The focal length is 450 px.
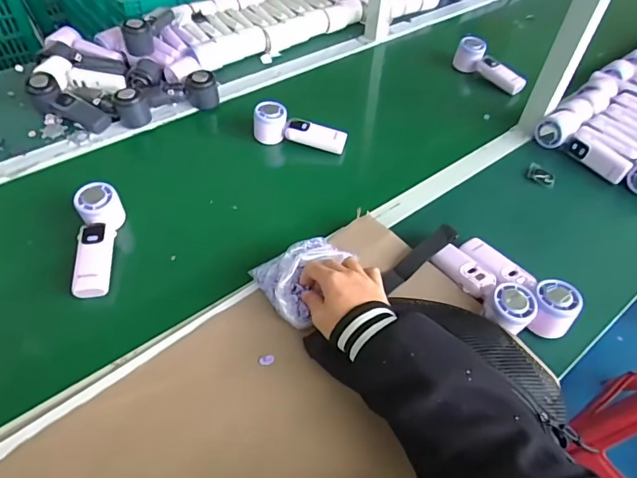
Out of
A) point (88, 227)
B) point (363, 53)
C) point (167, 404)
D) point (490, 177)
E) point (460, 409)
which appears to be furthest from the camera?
point (363, 53)

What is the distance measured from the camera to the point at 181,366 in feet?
1.699

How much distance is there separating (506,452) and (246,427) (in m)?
0.262

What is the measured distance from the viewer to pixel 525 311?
0.548 m

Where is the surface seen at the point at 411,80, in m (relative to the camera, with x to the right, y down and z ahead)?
(0.228, -0.391, 1.115)

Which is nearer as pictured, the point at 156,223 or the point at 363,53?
the point at 156,223

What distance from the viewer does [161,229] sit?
948mm

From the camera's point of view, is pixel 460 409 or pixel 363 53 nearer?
pixel 460 409

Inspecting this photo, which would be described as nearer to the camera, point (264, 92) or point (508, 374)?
point (508, 374)

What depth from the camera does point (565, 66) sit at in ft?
2.437

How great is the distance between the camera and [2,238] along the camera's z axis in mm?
649

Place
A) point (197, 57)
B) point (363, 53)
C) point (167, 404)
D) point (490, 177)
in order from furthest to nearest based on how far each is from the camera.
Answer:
point (363, 53), point (197, 57), point (490, 177), point (167, 404)

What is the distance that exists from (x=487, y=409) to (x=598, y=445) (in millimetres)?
827

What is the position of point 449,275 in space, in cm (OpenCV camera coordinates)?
(17.3, 4.9, 60.2)

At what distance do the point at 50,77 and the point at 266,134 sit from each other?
16.01 inches

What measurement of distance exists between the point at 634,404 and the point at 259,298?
0.900 meters

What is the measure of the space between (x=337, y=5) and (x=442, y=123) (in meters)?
0.377

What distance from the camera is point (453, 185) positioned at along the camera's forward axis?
0.758 meters

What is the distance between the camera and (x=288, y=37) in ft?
3.286

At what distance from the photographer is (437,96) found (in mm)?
1077

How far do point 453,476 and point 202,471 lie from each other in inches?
9.83

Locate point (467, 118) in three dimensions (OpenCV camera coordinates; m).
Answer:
(0.340, -0.276, 1.037)

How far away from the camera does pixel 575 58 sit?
0.751 m
